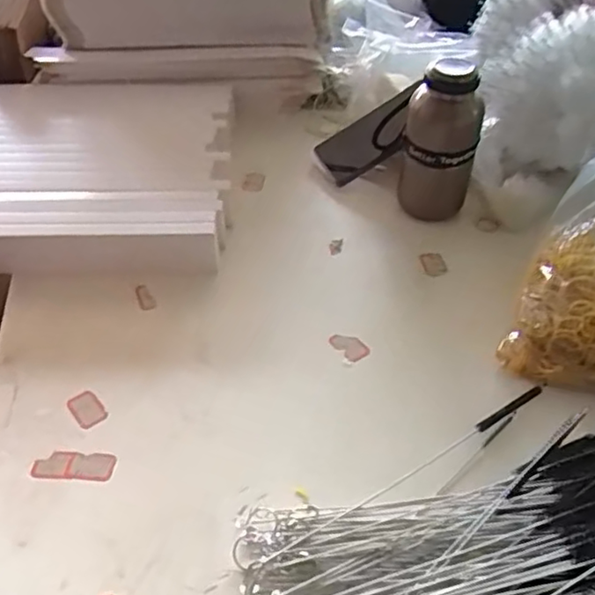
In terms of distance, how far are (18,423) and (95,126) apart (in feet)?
1.34

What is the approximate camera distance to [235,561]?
43.3 centimetres

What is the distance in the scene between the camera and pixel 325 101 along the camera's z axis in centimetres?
87.4

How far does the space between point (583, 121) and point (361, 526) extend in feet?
1.46

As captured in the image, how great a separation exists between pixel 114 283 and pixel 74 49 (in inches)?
15.24

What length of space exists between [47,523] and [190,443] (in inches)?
4.51

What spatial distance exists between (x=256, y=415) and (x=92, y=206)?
0.29 metres

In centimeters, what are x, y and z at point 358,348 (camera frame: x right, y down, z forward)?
(5.5, 4.6, 56.9)

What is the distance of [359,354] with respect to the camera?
22.32 inches

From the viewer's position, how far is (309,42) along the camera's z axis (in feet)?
2.81

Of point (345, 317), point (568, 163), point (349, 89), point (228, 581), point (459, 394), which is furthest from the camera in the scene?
point (349, 89)

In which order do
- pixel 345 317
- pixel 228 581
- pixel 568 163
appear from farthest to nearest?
pixel 568 163
pixel 345 317
pixel 228 581

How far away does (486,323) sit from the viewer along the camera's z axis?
56.7 cm

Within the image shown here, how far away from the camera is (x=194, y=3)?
2.690 feet

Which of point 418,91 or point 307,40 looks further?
point 307,40

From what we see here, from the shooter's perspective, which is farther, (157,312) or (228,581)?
(157,312)

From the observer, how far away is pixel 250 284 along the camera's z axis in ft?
2.09

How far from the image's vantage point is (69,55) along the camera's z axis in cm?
82.3

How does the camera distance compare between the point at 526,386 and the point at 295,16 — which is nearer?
the point at 526,386

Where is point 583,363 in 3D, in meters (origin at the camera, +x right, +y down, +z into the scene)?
(0.230, 0.053, 0.511)

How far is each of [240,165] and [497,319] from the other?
15.08 inches

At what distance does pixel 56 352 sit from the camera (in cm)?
57.5

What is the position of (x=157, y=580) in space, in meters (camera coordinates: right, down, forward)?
(-0.093, 0.190, 0.426)
